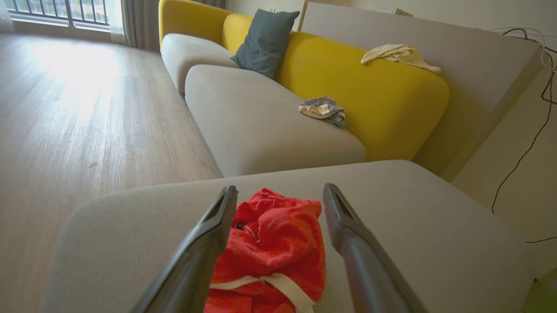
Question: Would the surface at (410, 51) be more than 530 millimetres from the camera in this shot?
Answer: yes

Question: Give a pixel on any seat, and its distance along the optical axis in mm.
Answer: (435, 226), 504 millimetres

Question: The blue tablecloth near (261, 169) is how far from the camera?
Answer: I can't find the blue tablecloth in this picture.

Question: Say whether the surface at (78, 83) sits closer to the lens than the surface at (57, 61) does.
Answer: yes

